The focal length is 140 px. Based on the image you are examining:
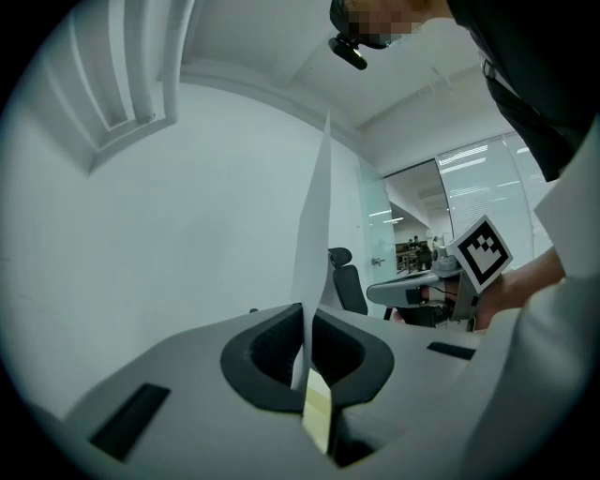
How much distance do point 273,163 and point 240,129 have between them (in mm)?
394

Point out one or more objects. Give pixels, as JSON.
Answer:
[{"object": "sheet", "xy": [314, 235]}]

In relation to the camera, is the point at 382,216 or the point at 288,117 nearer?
the point at 288,117

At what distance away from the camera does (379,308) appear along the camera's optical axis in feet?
5.625

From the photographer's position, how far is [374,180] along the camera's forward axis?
221.0 cm

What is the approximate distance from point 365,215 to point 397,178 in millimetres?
1662

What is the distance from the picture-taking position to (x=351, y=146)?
6.574ft

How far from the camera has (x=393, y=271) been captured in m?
2.193

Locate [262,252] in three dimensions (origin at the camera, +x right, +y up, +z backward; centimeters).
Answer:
(-26.5, -9.9, -94.3)

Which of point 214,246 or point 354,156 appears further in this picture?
point 354,156

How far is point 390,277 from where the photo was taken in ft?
6.915

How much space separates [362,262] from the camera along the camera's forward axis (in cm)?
164.2

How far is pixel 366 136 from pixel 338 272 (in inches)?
111.60

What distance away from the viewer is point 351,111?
2.019 metres

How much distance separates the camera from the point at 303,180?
4.065ft

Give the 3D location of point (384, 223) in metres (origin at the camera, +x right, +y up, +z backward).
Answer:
(1.382, 0.245, -2.160)

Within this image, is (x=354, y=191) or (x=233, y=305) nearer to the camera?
(x=233, y=305)

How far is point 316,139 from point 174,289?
1.885 meters
